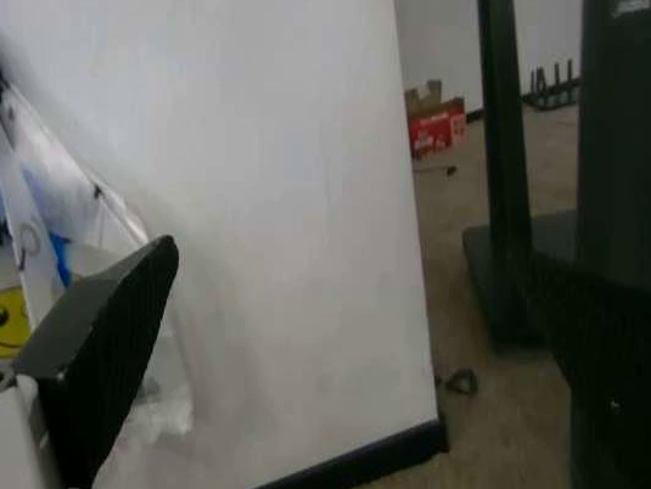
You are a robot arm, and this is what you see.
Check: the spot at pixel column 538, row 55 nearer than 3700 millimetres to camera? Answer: Yes.
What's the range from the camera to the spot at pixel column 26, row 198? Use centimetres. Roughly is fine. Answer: Around 43 centimetres.
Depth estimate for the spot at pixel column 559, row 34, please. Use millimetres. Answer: Around 2562 millimetres.
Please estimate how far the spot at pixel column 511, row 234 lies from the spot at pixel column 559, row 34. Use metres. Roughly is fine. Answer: Around 2.24 metres.
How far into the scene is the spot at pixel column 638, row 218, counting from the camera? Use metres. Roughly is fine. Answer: Around 0.41 metres.
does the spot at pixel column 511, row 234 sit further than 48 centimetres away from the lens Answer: Yes.
